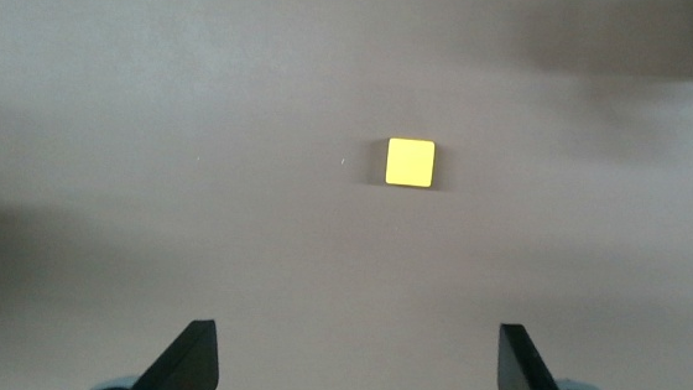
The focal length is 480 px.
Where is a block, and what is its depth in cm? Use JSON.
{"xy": [411, 156], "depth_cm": 52.4}
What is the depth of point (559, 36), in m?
0.562
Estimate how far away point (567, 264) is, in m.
0.582
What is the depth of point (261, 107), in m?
0.568
